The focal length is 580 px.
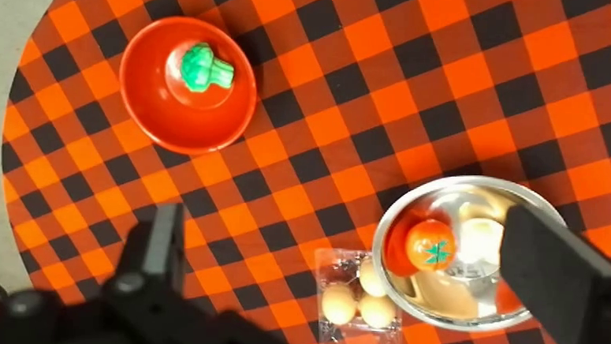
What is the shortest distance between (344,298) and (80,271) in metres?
0.416

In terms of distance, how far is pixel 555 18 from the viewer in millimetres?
611

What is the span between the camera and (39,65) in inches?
28.21

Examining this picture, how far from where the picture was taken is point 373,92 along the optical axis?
671mm

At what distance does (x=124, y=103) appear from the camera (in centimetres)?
65.7

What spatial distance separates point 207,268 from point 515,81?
0.463 meters

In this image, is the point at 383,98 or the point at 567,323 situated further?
the point at 383,98

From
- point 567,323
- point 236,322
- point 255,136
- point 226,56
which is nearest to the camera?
point 236,322

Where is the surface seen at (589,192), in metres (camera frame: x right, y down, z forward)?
(0.311, 0.023, 0.687)

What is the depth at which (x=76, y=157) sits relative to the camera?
769mm

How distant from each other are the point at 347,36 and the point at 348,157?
0.146 metres

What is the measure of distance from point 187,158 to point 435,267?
0.331 meters

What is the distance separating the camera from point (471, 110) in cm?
66.5

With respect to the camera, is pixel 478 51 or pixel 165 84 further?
pixel 165 84

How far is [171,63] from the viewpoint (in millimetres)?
679

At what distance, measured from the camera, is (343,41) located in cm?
65.0

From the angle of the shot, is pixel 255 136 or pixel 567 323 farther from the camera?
pixel 255 136

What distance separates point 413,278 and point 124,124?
0.410 m

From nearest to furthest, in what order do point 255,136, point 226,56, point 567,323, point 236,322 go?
1. point 236,322
2. point 567,323
3. point 226,56
4. point 255,136

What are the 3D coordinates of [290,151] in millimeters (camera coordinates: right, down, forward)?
(-19, -26, 717)

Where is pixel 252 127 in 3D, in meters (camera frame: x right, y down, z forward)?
(-0.066, -0.055, 0.710)

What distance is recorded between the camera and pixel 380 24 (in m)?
0.637
